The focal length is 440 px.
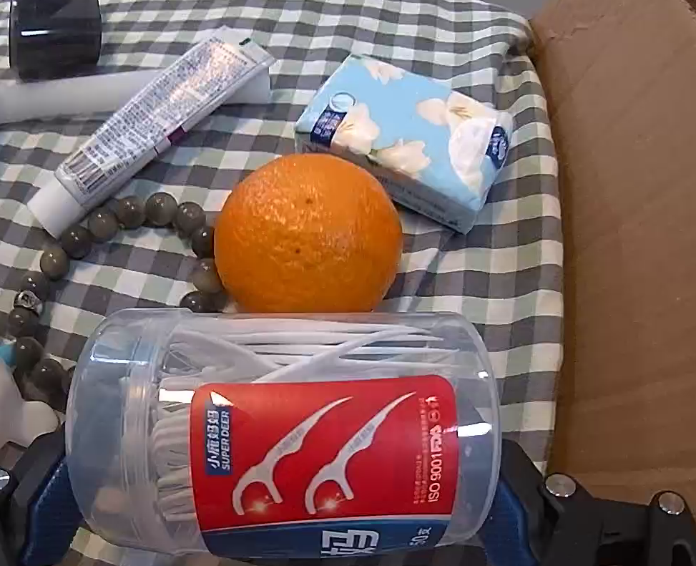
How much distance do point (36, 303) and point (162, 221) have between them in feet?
0.182

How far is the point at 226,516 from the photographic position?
7.2cm

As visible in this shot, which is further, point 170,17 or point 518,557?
point 170,17

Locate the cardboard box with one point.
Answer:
(694, 221)

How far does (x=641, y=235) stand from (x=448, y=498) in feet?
0.330

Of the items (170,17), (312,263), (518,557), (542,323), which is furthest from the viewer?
(170,17)

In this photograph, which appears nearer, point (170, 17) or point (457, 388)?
point (457, 388)

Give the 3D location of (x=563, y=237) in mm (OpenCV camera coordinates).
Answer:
(87, -17, 161)

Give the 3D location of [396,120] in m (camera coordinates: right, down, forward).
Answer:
(0.019, -0.058, 0.152)

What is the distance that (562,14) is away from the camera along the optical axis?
179mm

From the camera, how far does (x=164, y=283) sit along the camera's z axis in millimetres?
142

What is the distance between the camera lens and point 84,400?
0.073 meters

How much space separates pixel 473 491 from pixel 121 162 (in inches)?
5.90

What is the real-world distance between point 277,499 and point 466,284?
102 millimetres

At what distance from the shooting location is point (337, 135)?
0.490 ft

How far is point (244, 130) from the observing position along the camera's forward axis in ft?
0.551

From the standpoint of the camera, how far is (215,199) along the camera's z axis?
0.155 metres

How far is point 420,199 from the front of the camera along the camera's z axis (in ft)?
0.502

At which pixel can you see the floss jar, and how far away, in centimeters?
(287, 436), 7.5 centimeters
